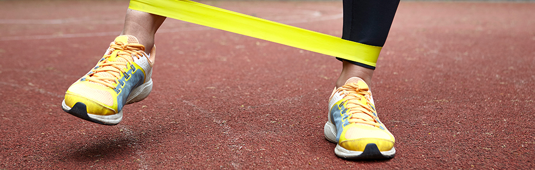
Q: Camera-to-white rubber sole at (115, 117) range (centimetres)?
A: 81.5
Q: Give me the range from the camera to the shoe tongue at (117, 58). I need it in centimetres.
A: 86.6
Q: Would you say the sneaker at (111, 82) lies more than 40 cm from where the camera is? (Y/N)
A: Y
